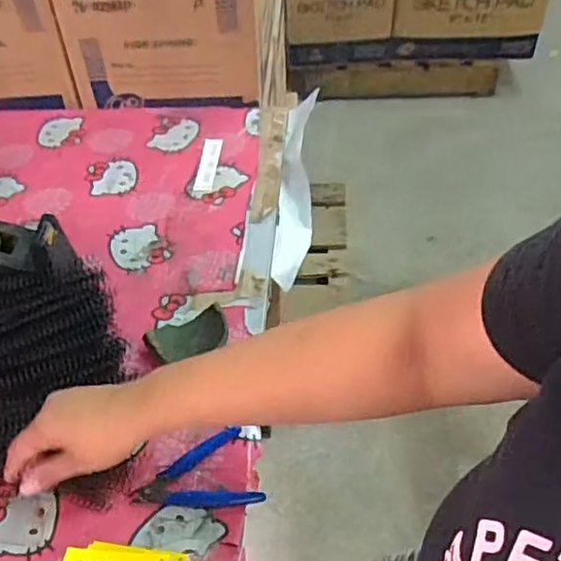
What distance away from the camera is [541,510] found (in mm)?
255

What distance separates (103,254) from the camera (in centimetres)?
79.0

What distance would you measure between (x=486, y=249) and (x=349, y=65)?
86.0cm

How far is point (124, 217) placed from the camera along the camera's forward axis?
83.5 cm

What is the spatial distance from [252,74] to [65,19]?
271 mm

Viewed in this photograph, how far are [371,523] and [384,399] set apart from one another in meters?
0.916

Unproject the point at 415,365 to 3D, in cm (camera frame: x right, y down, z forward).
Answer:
(9.1, 6.2, 43.3)

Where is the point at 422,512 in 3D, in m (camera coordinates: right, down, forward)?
(0.295, 0.488, 1.261)

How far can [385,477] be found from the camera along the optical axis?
1.297 metres

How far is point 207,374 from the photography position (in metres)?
0.460

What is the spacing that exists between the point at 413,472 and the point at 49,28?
1.037 meters

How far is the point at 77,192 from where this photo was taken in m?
0.882

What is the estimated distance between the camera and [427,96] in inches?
91.56

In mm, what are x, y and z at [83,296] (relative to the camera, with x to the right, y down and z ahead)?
(-214, 21, 666)

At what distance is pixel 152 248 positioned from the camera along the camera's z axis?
2.578 feet

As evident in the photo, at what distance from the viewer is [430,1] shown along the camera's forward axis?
2097mm

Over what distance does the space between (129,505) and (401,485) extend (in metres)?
0.878

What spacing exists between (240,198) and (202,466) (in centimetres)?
39.6
